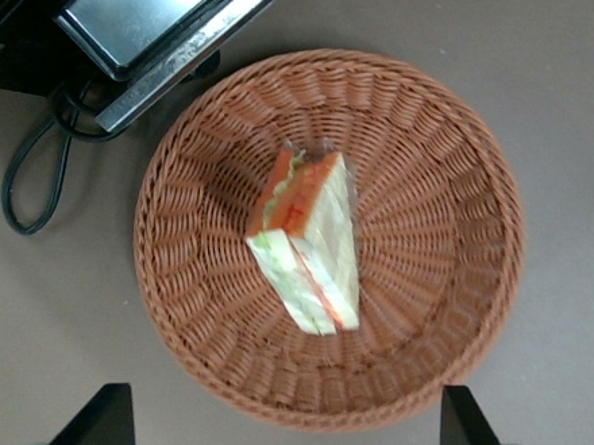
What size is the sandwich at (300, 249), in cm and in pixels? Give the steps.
True size: about 15.1 cm
Edge pixels: (292, 145), (308, 333)
Size in the image = sqrt((308 - 292)^2 + (333 - 145)^2) = 189 px
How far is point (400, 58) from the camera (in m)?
0.425
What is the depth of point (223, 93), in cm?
37.5
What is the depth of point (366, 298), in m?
0.435
